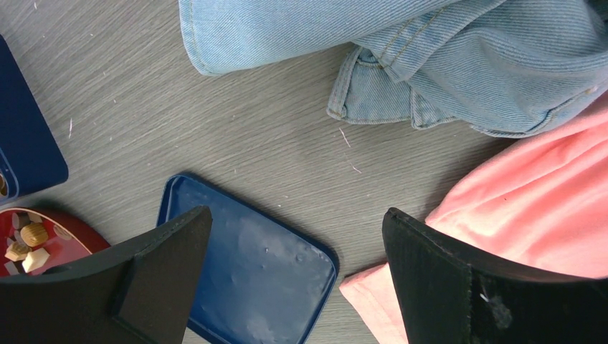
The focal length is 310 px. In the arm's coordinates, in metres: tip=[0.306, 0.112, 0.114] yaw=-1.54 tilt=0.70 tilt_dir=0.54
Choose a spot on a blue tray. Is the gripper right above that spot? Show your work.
Blue tray: at (269, 275)
Where the gripper would land: (346, 165)
Error right in the picture ≈ -0.073 m
Error up in the picture ≈ -0.116 m
Picture right, in the arm's axes = (cos(yaw), sin(yaw)) = (cos(-1.54), sin(-1.54)) = (0.031, -1.000)
Picture up, in the arm's axes = (-sin(yaw), cos(yaw)) = (1.000, 0.031)
Move = error right · picture right + error up · picture up = -0.073 · (0.031, -1.000) + (-0.116) · (1.000, 0.031) = (-0.118, 0.069) m
Target = tip + move = (0.306, 0.112) + (-0.118, 0.069) = (0.188, 0.181) m
Distance to move = √((-0.118)² + 0.069²) = 0.137 m
Lined up (within 0.02 m)? 0.137 ≥ 0.02, so no
